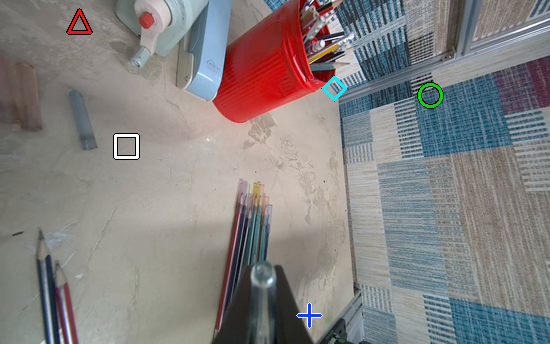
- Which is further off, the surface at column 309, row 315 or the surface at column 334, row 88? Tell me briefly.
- The surface at column 334, row 88.
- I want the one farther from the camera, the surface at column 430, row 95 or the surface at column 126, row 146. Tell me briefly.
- The more distant is the surface at column 430, row 95.
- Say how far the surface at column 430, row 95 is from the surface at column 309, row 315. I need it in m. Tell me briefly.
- approx 0.728 m
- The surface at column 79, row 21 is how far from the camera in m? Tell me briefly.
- It's about 0.172 m away.
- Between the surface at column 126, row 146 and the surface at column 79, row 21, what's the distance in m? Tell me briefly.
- Around 0.110 m, point to point.
